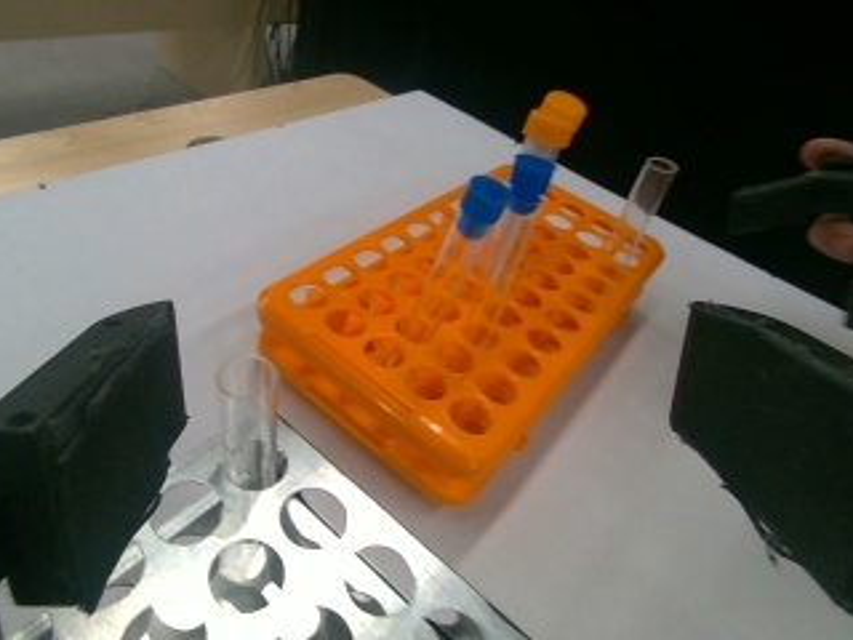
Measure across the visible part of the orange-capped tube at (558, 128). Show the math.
True span: about 2.1 cm
Edges: (532, 115), (575, 137)
Span in pixels = sqrt((575 - 532)^2 + (137 - 115)^2) = 48 px
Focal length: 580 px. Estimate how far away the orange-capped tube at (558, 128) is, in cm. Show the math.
Depth = focal length * true span / span in pixels = 580 * 2.1 / 48 = 25.4 cm
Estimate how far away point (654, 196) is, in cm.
29.1
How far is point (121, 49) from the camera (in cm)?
215.6
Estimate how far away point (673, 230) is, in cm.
48.5
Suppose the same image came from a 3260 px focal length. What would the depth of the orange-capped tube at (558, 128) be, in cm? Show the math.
Depth = focal length * true span / span in pixels = 3260 * 2.1 / 48 = 142.6 cm
